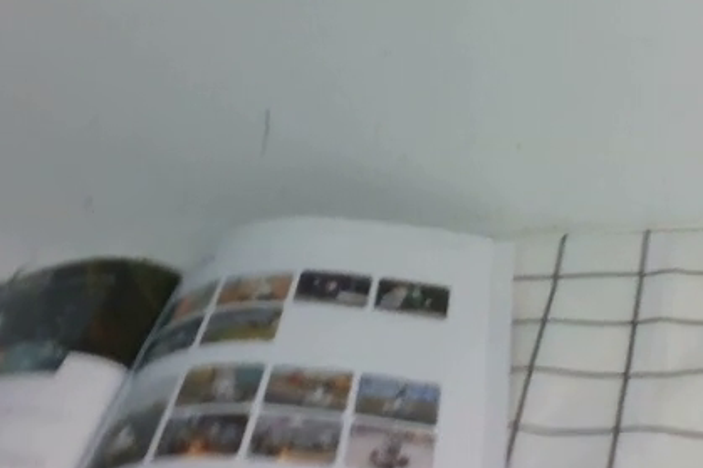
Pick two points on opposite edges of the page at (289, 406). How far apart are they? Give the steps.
Real span ≈ 18.7 cm
Edges: (118, 406), (505, 406)
Apparent span = 505 − 118 = 387 px
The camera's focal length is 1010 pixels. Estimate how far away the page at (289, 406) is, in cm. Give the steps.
Distance = focal length × real span ÷ apparent span = 1010 × 18.7 ÷ 387 = 48.8 cm
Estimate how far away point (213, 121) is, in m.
0.614
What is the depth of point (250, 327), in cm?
51.9
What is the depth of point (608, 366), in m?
0.498
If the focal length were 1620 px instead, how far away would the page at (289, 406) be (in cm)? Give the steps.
Distance = focal length × real span ÷ apparent span = 1620 × 18.7 ÷ 387 = 78.3 cm
